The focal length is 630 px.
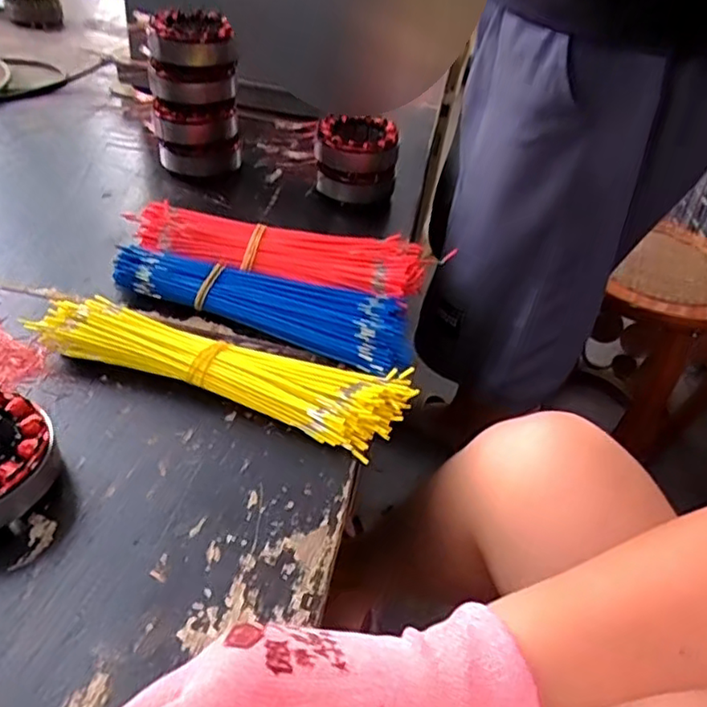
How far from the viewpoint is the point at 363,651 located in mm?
220

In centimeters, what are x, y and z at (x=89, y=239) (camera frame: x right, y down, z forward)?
(-24.7, -10.7, 58.8)

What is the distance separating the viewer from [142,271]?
20.02 inches

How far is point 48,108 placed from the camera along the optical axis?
799 mm

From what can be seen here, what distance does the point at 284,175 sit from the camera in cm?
70.7

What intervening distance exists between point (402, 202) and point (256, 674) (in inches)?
23.06

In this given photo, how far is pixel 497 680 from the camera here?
8.62 inches

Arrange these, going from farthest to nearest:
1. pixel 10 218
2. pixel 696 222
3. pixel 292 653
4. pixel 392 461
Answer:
pixel 696 222
pixel 392 461
pixel 10 218
pixel 292 653

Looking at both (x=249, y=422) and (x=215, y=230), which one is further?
(x=215, y=230)

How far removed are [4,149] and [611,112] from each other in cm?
62.9

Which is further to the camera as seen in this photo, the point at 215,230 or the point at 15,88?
the point at 15,88

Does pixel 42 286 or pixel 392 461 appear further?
pixel 392 461

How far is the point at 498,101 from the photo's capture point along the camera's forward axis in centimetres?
55.0

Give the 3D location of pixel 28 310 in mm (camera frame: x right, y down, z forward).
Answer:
(-253, -33, 489)

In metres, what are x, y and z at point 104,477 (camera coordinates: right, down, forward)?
(-0.153, 0.077, 0.387)

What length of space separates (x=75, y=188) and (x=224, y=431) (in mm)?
391

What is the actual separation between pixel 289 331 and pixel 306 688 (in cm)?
31.8

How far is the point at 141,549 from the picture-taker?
0.35 meters

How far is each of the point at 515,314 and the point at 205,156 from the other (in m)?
0.36

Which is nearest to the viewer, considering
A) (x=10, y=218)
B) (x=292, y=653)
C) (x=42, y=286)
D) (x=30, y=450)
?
(x=292, y=653)

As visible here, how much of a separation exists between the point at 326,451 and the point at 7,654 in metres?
0.20

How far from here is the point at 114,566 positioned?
1.124 ft

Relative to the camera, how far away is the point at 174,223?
1.827 ft
